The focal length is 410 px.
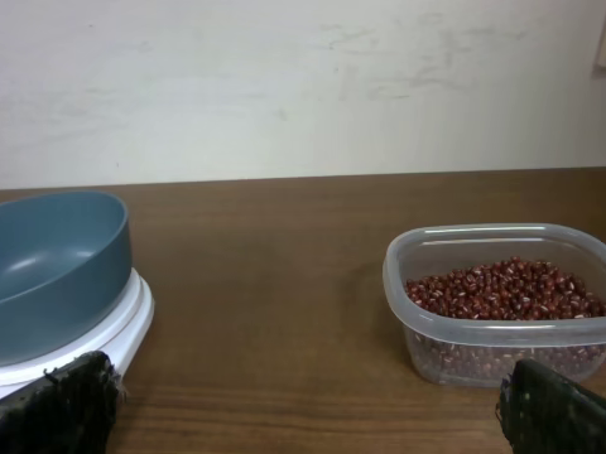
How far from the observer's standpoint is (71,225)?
14.99 inches

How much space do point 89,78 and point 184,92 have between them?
0.136 meters

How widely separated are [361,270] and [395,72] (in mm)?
288

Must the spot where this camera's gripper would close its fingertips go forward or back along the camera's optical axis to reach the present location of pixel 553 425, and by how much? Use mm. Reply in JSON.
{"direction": "back", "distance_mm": 19}

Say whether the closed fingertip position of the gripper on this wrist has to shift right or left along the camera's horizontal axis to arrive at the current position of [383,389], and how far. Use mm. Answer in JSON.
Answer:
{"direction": "right", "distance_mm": 54}

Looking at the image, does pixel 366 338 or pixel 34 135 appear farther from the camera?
pixel 34 135

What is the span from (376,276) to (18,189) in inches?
23.98

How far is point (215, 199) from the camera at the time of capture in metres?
0.581

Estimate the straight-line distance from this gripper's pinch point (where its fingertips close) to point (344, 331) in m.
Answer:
0.253

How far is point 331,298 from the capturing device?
378mm

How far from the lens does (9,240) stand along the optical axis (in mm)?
365

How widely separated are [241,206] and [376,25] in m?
0.291

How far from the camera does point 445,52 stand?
1.713 feet

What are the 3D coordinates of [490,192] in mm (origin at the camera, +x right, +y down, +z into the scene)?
(251, -46, 540)

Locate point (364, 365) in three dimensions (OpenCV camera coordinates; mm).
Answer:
(46, 104, 307)

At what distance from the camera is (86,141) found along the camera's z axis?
0.628 m

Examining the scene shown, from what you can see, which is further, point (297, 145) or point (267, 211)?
point (297, 145)

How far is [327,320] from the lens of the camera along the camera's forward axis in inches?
13.89

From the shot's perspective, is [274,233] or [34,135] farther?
[34,135]

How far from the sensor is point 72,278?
265 mm

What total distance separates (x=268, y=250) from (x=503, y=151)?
0.375 m

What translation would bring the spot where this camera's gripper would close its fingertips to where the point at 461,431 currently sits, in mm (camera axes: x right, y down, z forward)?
(98, 95, 160)

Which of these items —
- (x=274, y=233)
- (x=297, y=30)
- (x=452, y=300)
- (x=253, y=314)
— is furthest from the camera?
(x=297, y=30)

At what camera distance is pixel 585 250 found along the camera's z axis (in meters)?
0.294

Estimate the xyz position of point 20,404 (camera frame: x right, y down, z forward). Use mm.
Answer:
(-47, 29, 69)

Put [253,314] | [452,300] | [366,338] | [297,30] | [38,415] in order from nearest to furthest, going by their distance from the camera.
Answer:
[38,415], [452,300], [366,338], [253,314], [297,30]

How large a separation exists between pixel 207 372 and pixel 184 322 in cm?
6.7
